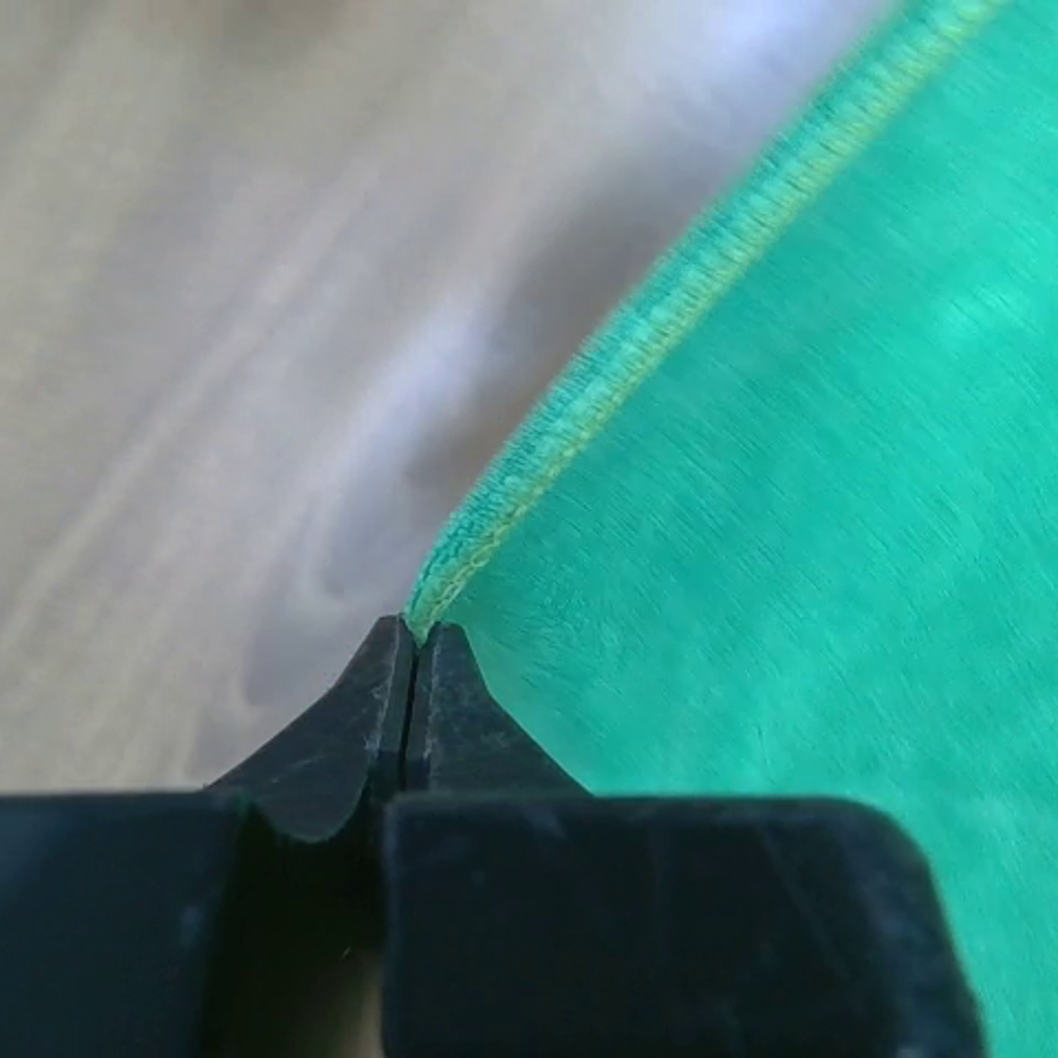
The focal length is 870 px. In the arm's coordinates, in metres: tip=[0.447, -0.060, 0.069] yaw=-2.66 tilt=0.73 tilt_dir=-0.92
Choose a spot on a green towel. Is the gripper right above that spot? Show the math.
Green towel: at (814, 538)
Spot straight below the gripper: (453, 590)
Error right in the image ≈ 0.076 m
Error up in the image ≈ 0.010 m
Image right, in the arm's axes = (cos(yaw), sin(yaw)) = (cos(-2.66), sin(-2.66)) = (-0.886, -0.463)
Image up, in the arm's axes = (-sin(yaw), cos(yaw)) = (0.463, -0.886)
Move = error right * image right + error up * image up = 0.076 * (-0.886, -0.463) + 0.010 * (0.463, -0.886) = (-0.063, -0.044) m
Goal = tip + move = (0.447, -0.060) + (-0.063, -0.044) = (0.384, -0.104) m
Distance to move = sqrt((-0.063)^2 + (-0.044)^2) = 0.077 m
Lined up (within 0.02 m)? 0.077 >= 0.02, so no
